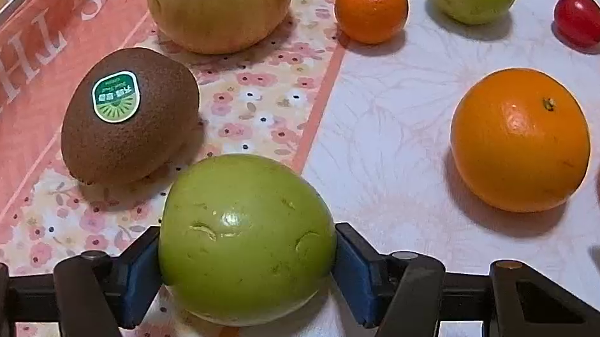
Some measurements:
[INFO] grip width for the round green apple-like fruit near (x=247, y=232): 50 mm
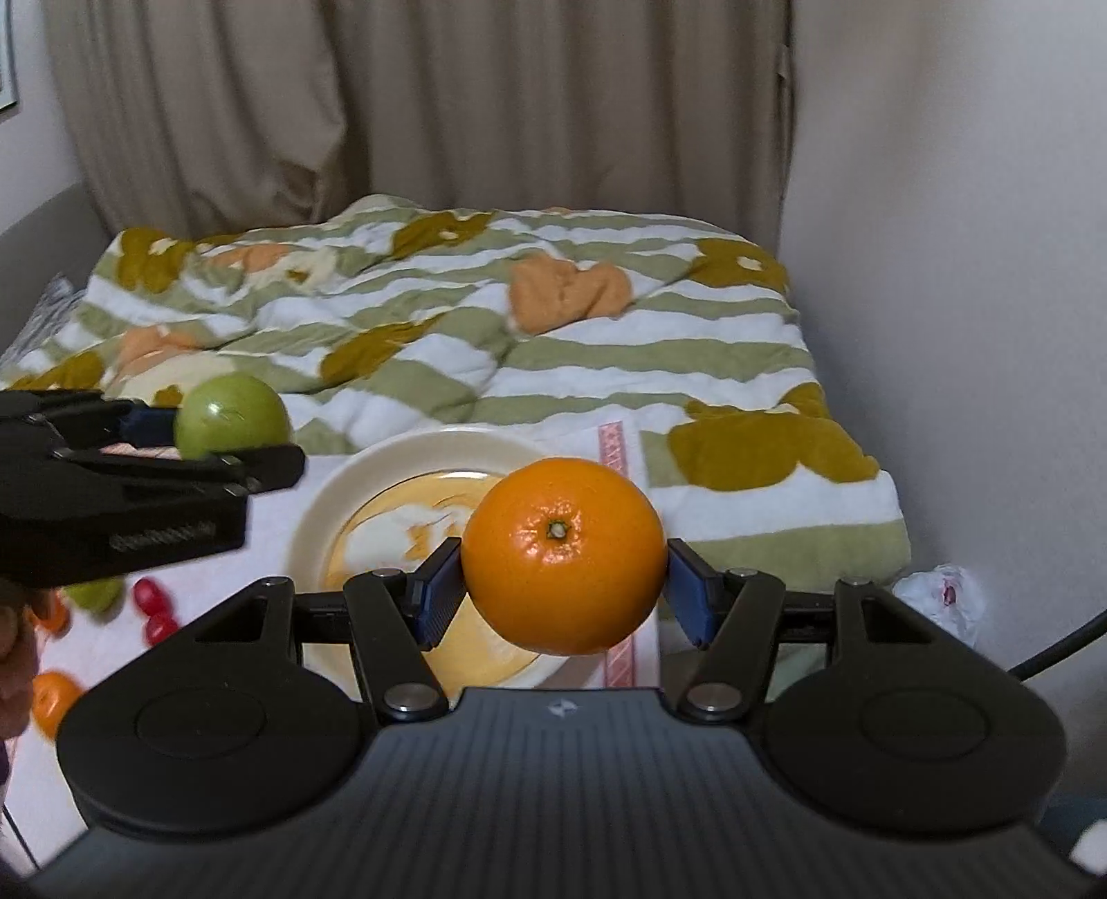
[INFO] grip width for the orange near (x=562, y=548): 50 mm
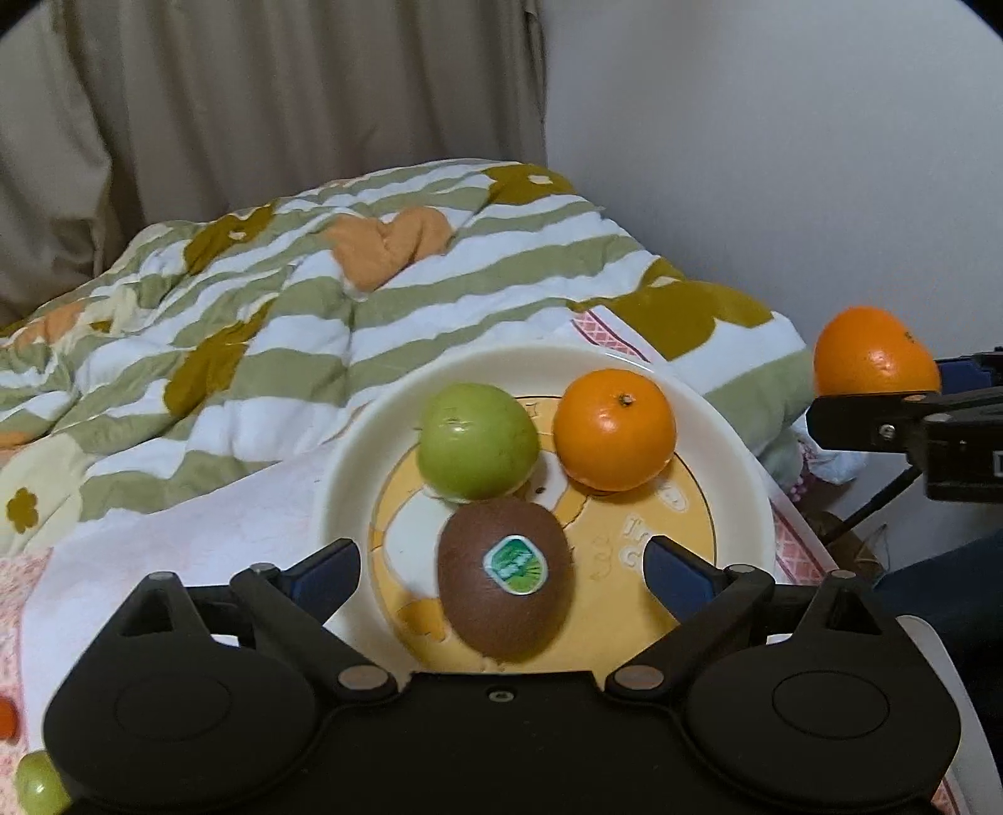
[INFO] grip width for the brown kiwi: 49 mm
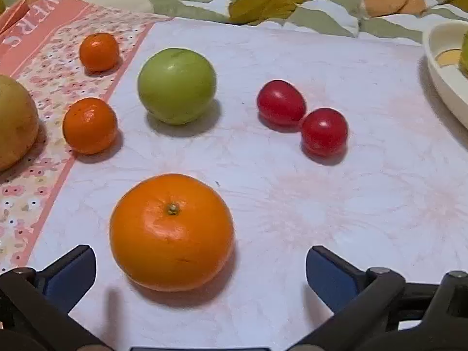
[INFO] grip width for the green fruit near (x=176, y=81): 49 mm
